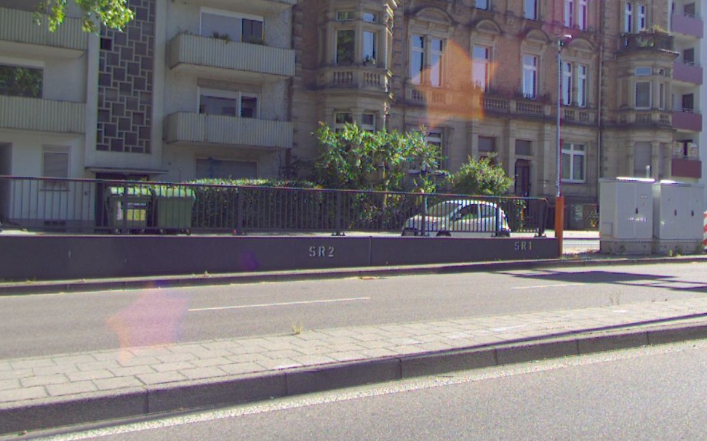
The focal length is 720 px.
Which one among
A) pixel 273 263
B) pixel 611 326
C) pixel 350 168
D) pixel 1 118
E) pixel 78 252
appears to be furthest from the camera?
pixel 350 168

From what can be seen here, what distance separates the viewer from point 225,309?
365 inches

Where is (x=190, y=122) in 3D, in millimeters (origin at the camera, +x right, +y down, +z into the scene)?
(-6021, -3491, 26091)

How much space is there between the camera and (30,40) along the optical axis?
2333cm

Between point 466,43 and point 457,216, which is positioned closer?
point 457,216

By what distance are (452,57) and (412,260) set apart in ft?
65.1

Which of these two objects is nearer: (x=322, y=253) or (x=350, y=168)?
(x=322, y=253)

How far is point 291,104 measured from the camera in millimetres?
29484

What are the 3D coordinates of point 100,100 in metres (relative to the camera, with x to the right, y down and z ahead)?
(-9.20, -4.21, 25.66)

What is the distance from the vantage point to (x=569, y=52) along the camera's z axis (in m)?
38.4

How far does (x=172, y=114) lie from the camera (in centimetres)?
2599

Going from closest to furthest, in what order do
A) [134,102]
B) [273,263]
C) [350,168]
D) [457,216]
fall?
[273,263] → [457,216] → [134,102] → [350,168]

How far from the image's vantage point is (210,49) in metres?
26.4

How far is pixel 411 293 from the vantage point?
11059mm

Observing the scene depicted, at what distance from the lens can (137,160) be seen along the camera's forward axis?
26310 mm

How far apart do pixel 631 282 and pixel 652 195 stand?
34.1 feet

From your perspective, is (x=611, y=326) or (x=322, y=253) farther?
(x=322, y=253)

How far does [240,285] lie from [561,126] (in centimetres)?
2948

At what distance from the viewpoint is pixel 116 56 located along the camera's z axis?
25915mm

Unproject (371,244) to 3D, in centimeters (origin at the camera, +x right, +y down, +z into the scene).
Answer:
(40, 52, 1638)

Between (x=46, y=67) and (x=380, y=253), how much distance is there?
601 inches

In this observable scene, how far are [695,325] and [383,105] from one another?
23582mm

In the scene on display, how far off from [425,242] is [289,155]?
43.9ft
